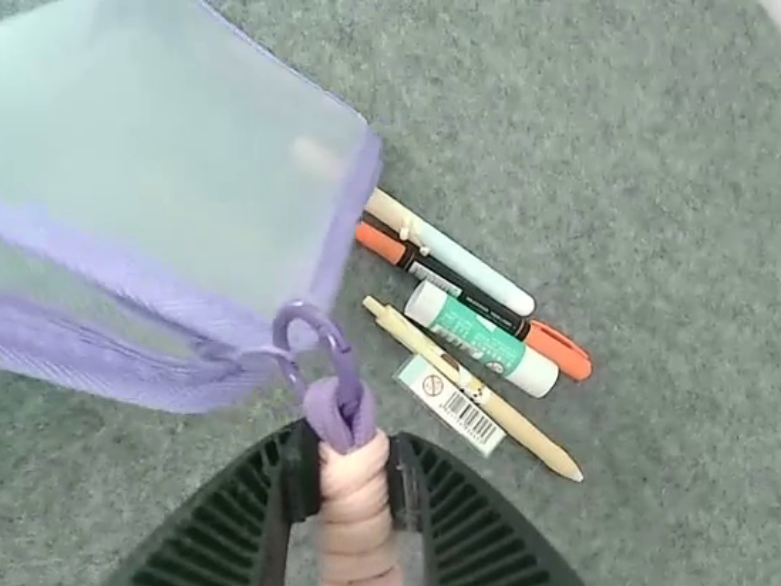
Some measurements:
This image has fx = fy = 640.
What's the real length of the glue stick at (481, 342), longest dimension?
A. 0.084 m
B. 0.057 m
=> A.
How wide must the gripper open to fit around the glue stick at (481, 342)?
=> 0.019 m
distance camera the glue stick at (481, 342)
A. 0.190 m
B. 0.308 m
C. 0.500 m
=> B.
